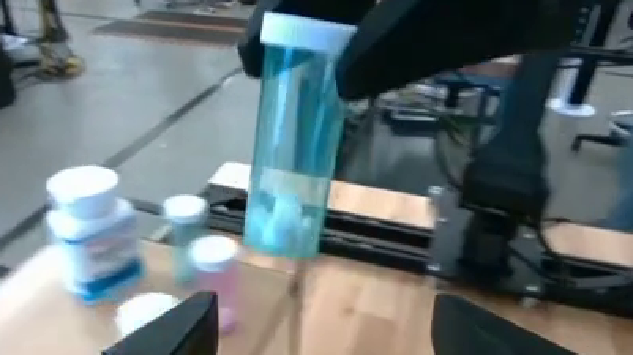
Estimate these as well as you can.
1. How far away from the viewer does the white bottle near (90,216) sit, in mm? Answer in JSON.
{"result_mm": 326}
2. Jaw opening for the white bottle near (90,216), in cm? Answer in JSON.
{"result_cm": 5.1}
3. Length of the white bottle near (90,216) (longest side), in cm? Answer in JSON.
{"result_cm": 8.9}
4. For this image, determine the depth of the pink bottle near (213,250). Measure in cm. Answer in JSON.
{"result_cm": 30.4}
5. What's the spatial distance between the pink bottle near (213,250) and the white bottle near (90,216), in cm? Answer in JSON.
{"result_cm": 8.7}
